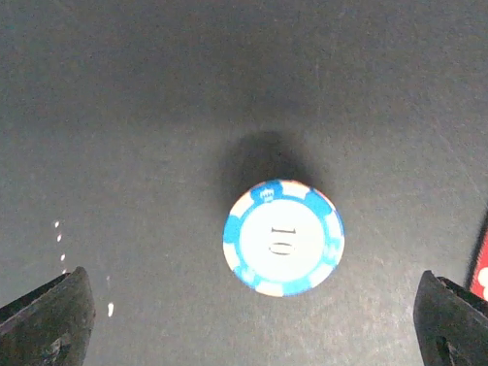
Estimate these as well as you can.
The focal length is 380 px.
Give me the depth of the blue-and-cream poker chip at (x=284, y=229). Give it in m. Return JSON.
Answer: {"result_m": 0.127}
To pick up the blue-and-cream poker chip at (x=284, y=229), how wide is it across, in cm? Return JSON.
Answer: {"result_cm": 4.0}
